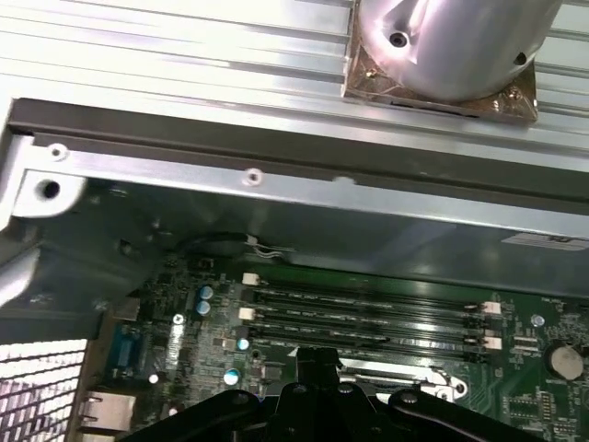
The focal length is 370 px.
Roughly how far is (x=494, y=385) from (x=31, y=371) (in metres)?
0.246

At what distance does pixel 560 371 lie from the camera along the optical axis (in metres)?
0.221

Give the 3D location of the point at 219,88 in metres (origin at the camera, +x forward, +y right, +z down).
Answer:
(0.291, -0.058, -0.109)

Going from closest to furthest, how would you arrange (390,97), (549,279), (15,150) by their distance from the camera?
(15,150), (549,279), (390,97)

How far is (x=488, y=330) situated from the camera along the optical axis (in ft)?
0.714

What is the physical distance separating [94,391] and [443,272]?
0.200 metres

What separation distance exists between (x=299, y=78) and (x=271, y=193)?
0.238m

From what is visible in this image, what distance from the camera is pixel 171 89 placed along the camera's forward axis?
0.288m

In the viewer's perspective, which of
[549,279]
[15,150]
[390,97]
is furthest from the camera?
[390,97]

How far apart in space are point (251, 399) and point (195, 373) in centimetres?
12.3

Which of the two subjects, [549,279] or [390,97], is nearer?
[549,279]

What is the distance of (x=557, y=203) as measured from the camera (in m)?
0.094

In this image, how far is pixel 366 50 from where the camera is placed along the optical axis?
0.980ft

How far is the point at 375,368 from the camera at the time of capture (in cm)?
22.1

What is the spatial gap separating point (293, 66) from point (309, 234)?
0.185 m

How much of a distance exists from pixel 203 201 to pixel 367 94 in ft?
0.663

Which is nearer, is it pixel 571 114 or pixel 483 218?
pixel 483 218

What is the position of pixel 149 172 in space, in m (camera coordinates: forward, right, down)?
(0.091, -0.036, -0.013)

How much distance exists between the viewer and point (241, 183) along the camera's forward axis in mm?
91

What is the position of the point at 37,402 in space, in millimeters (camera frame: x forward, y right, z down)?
(150, -106, 74)

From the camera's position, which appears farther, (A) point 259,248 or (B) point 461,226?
(A) point 259,248

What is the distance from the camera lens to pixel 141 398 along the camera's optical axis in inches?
7.79

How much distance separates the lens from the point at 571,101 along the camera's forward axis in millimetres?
307
